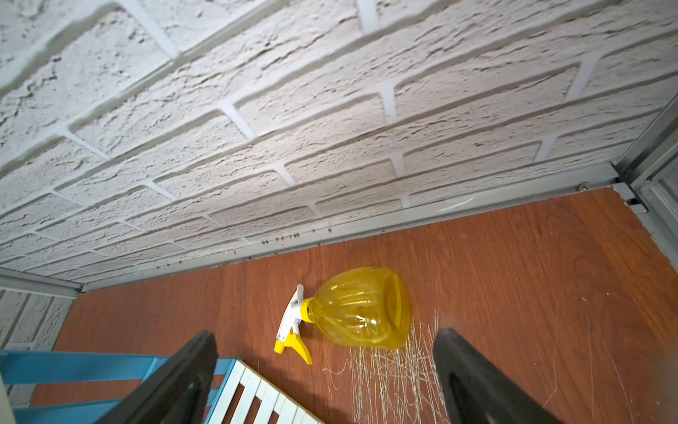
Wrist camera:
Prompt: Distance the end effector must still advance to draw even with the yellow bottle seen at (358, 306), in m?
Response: 0.140 m

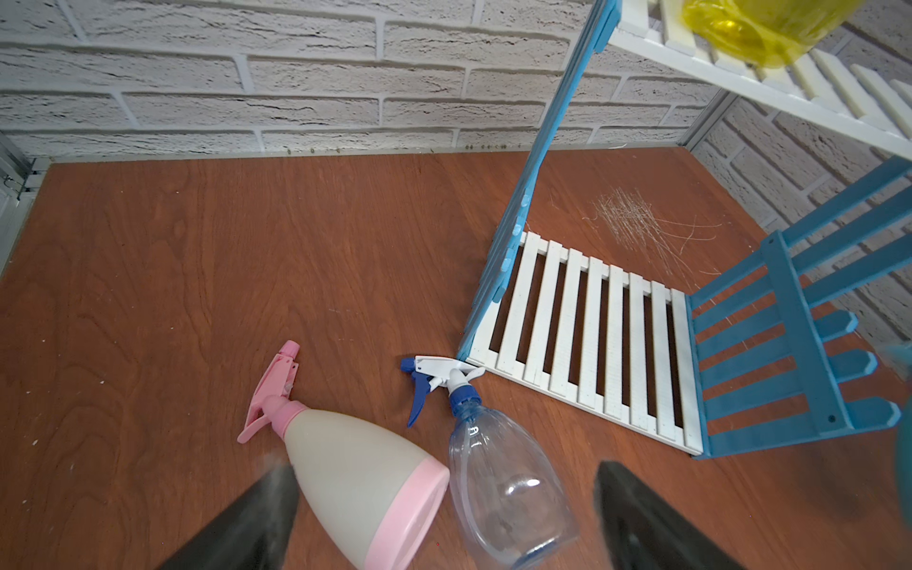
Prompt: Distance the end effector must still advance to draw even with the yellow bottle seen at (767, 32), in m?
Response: 0.171 m

